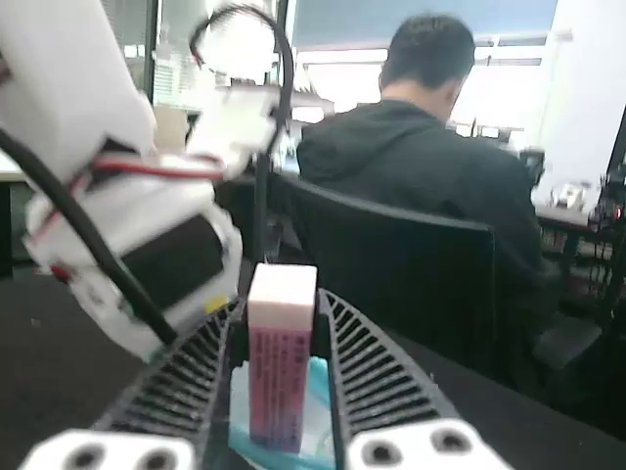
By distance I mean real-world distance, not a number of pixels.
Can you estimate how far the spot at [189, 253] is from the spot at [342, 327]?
5.4cm

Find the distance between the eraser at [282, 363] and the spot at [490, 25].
278.3cm

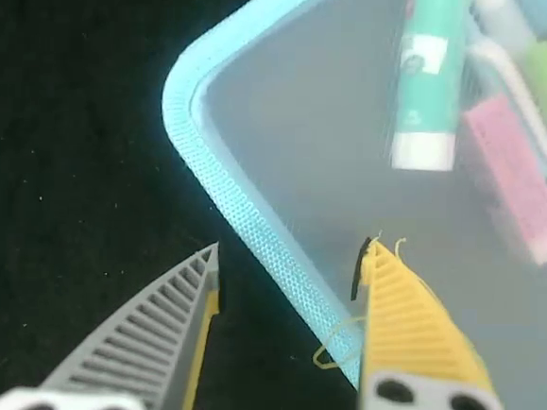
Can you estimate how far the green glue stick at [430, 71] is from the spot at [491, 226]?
6.0cm

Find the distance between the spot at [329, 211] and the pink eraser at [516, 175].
7.1cm

